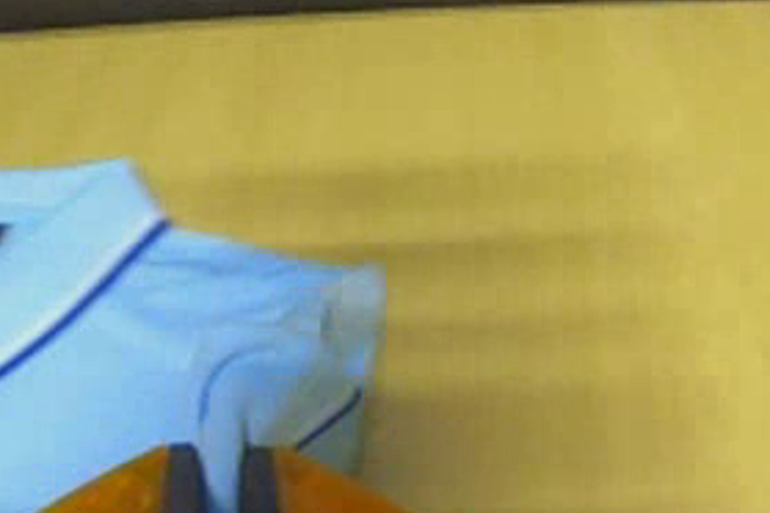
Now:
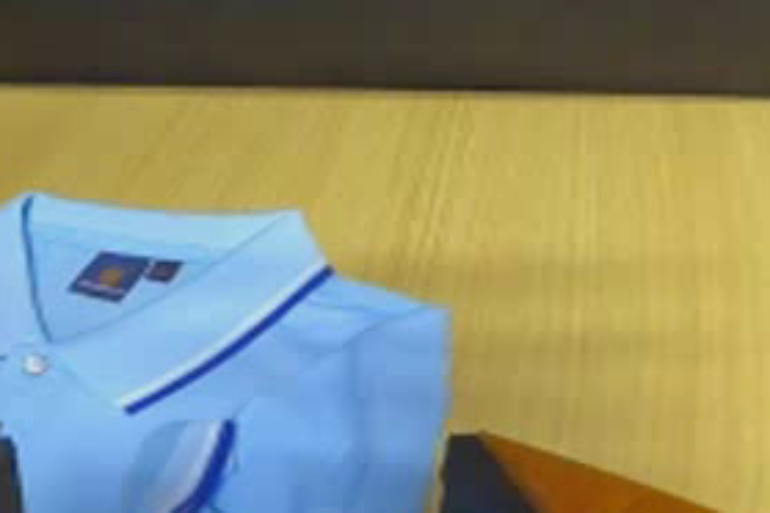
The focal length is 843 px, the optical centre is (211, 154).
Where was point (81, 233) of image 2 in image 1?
out of view
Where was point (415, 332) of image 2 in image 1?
[262, 284]
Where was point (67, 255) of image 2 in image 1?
out of view
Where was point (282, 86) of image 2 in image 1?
[108, 21]
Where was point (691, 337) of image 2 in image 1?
[581, 268]
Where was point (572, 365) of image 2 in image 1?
[445, 309]
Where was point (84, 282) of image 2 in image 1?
out of view
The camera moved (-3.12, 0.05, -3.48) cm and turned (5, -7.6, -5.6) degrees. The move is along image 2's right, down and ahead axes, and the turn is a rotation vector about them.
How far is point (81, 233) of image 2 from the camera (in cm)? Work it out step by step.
Same point in image 1: out of view, so can't triangulate
Depth: about 40.2 cm
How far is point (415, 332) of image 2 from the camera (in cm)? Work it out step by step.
Same point in image 1: (262, 284)
Lens distortion: too large to triangulate
Depth: about 32.2 cm
